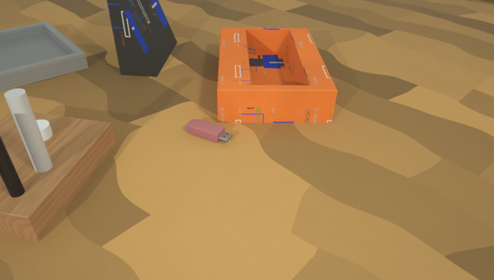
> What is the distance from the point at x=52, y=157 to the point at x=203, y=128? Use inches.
4
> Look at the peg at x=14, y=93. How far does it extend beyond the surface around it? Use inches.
2
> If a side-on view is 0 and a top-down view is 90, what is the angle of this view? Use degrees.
36
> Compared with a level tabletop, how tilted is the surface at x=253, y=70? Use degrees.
0
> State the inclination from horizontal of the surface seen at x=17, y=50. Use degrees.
0
